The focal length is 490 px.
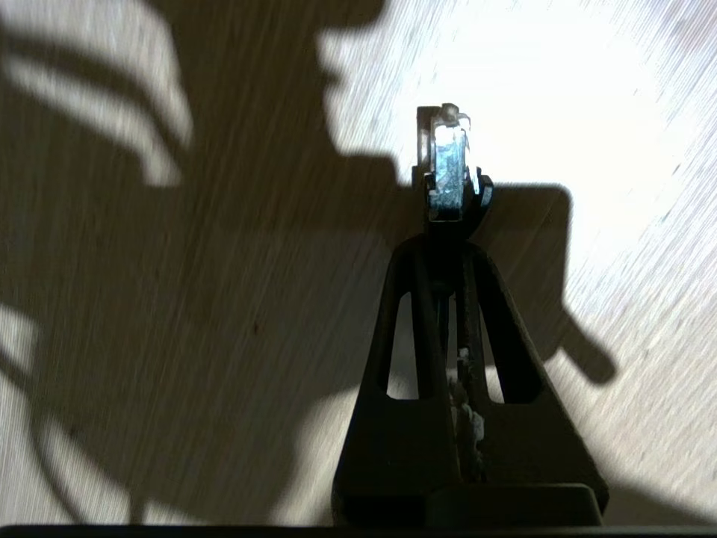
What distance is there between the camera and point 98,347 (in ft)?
0.463

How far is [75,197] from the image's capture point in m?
0.124

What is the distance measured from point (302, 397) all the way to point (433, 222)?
0.222 feet

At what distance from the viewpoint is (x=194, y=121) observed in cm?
11.3

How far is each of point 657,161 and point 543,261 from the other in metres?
0.034

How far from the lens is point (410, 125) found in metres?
0.109

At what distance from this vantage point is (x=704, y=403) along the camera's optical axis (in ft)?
0.433

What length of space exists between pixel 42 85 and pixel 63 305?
5.7cm

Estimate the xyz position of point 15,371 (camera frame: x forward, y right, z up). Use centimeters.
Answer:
(14.7, -9.9, -3.0)

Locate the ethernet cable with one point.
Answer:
(447, 153)

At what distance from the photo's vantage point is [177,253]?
12.7 cm

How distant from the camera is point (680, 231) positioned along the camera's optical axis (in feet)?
0.368

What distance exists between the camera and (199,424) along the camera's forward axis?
0.150 metres

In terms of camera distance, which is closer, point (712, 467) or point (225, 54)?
point (225, 54)

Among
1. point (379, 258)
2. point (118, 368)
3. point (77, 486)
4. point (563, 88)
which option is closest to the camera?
point (563, 88)

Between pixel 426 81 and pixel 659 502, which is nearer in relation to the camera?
pixel 426 81

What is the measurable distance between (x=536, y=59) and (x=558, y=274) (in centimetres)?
5.2

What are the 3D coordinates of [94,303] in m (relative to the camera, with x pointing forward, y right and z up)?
(0.135, -0.070, -0.009)
